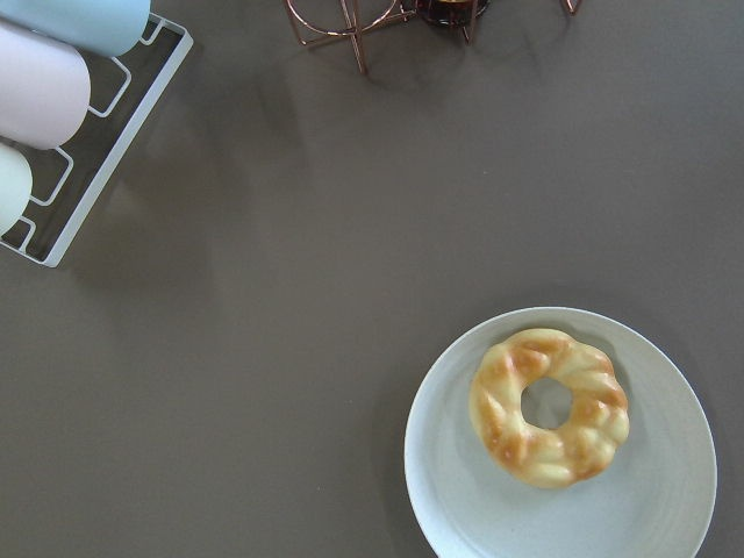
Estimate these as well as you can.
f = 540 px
> Tell me the distance from the viewpoint to the donut seen at [549, 458]. Roughly is fine.
~34 centimetres.
> Estimate the donut seen at [549, 458]'s real width, not how big it looks in the image. Roughly is fine.
~9 centimetres.
